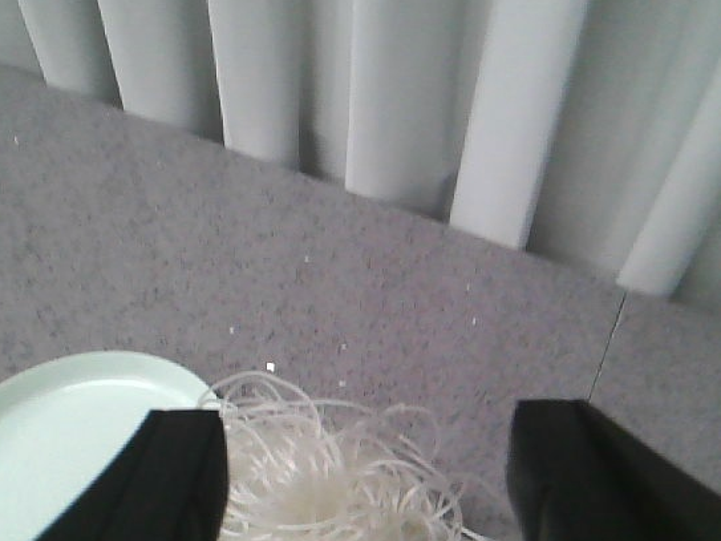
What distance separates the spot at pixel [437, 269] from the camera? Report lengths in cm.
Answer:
The depth is 54.5 cm.
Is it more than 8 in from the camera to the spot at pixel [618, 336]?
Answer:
yes
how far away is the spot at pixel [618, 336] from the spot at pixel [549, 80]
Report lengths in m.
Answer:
approx 0.199 m
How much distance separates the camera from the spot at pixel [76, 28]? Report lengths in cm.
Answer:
Somewhere near 68.7 cm.
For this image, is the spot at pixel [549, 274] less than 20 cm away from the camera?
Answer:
no
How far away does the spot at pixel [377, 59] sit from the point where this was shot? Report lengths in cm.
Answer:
Approximately 52.7 cm.
